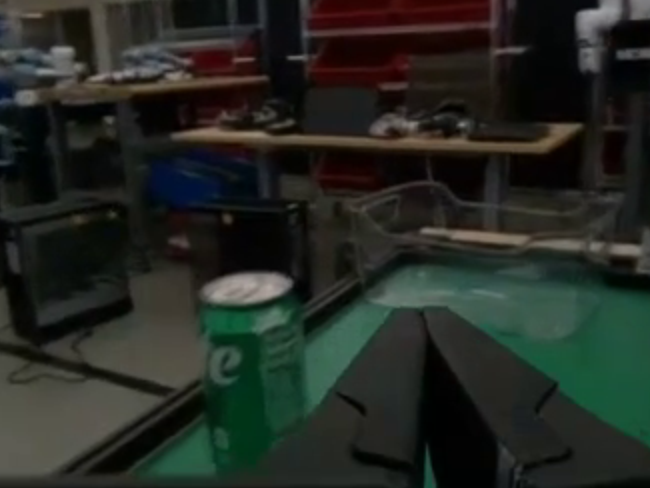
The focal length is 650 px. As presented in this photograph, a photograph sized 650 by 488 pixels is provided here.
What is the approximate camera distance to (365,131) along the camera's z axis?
2.77 m

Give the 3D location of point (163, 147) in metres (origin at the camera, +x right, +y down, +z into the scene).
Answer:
(-0.886, -0.535, 3.592)

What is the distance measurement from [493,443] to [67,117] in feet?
13.95

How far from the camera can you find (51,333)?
2798 millimetres

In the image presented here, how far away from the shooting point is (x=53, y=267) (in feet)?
9.08

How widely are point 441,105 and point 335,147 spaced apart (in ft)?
1.64

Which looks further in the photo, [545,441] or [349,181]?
[349,181]

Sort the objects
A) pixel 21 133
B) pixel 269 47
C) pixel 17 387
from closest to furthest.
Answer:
pixel 17 387
pixel 21 133
pixel 269 47

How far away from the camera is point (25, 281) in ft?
8.86

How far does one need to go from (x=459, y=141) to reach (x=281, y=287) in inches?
86.77

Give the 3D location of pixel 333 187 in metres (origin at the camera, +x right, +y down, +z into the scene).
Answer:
(0.056, -0.372, 4.217)

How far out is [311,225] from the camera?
2.82 metres

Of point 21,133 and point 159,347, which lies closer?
point 159,347

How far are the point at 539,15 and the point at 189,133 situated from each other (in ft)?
6.45

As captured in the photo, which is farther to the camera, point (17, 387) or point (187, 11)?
point (187, 11)

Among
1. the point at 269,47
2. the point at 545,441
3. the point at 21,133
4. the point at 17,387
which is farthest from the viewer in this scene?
the point at 269,47

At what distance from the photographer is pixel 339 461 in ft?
0.20

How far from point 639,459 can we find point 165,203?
3752 millimetres

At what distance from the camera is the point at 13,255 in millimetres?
2689

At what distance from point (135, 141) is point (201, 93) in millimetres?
732

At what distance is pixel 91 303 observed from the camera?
293.4cm

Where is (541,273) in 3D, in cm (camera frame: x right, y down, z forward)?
(25.1, 3.3, 74.0)

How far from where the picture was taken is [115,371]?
8.227 ft
